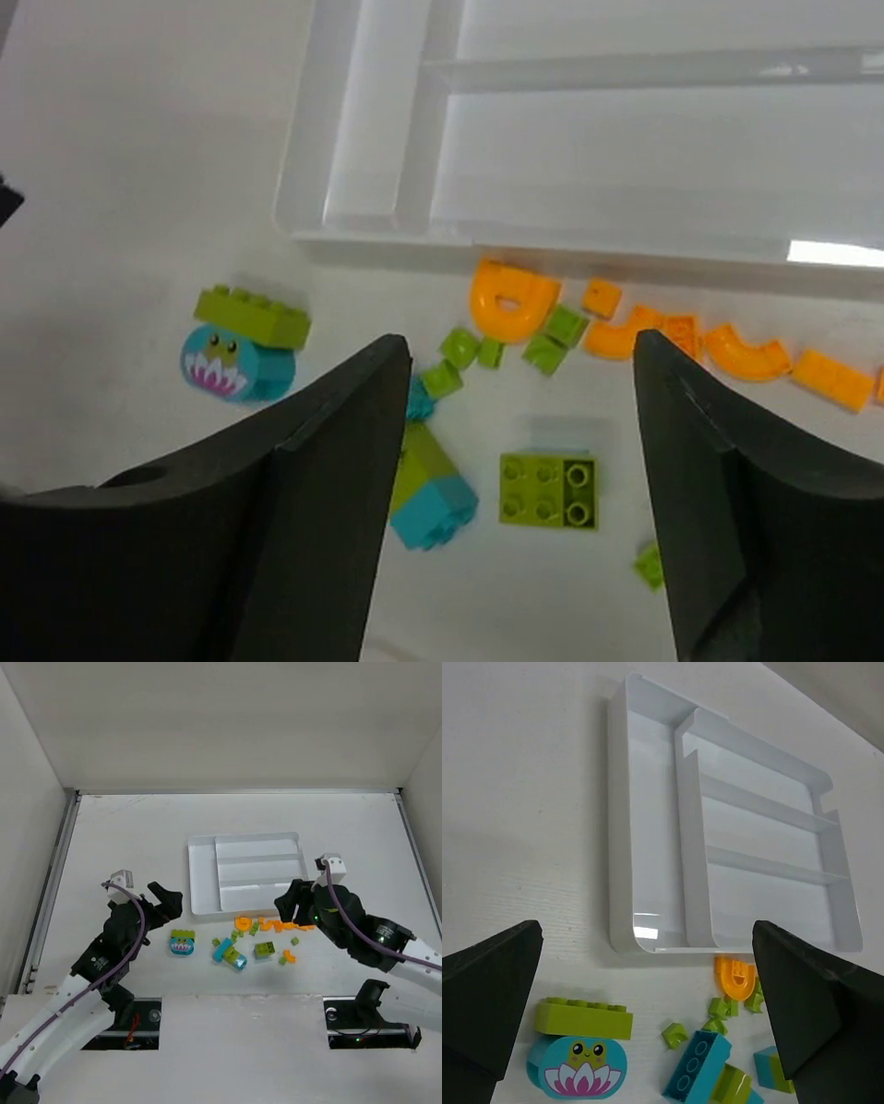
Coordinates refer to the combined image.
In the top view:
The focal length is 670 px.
Edge to edge, the lime square brick @ <551, 493> spans 3.1 centimetres.
The estimate for the length of the lime square brick @ <551, 493> is 4.5 centimetres.
Seen from the camera, the orange arch @ <511, 299> lies at a depth of 36.6 centimetres.
